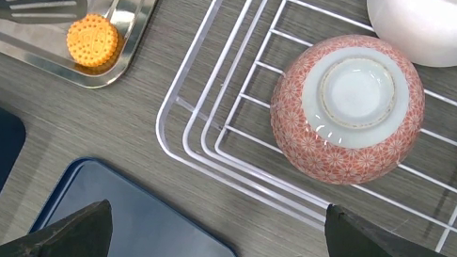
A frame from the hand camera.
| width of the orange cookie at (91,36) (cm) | 4.7 |
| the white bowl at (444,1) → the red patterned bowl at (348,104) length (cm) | 9.3 |
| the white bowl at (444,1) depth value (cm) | 23.9 |
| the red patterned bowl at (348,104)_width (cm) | 10.7 |
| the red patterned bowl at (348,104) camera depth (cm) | 24.1 |
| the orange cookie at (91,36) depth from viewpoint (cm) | 33.8 |
